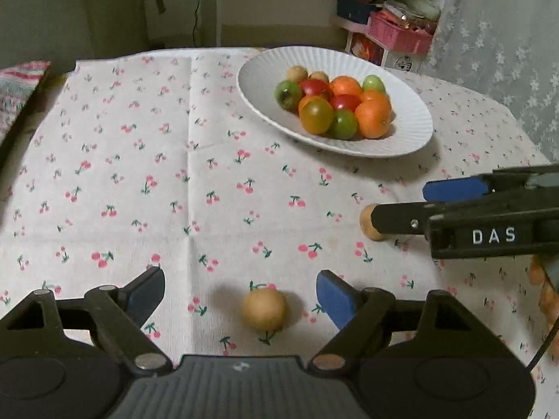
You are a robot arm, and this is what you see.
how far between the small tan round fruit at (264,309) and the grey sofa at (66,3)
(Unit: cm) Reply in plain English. The estimated distance from the grey sofa to the small tan round fruit is 44.7 cm.
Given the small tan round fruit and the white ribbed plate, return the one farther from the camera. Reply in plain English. Comparing how far the small tan round fruit and the white ribbed plate are from the camera, the farther is the white ribbed plate.
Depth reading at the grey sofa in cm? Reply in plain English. From the viewpoint of this photo, the grey sofa is 30.0 cm away.
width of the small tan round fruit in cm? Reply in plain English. Measured across, the small tan round fruit comes to 2.6 cm.
